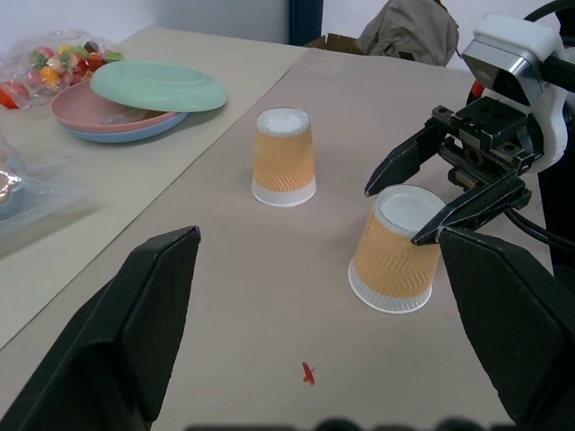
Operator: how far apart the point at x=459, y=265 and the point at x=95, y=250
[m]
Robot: around 0.329 m
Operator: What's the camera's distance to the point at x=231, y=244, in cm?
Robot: around 33.5 cm
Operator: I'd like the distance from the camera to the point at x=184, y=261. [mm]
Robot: around 87 mm
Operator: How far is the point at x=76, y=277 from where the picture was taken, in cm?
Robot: around 30.7 cm
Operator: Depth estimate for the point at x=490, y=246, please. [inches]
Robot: around 3.0 in
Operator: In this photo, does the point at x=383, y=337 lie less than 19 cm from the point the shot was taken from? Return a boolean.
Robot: false
